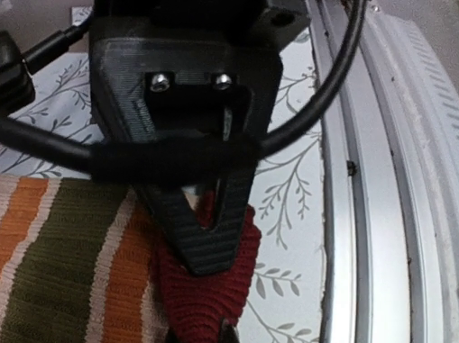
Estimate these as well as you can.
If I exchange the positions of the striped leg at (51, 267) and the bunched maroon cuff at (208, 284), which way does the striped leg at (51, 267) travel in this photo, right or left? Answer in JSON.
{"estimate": "right"}

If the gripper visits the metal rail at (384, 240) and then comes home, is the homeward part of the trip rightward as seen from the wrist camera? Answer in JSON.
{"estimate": "no"}

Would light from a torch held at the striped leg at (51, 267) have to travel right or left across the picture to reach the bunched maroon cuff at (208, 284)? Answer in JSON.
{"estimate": "right"}

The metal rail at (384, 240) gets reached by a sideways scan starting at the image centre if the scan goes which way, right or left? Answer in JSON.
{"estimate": "right"}

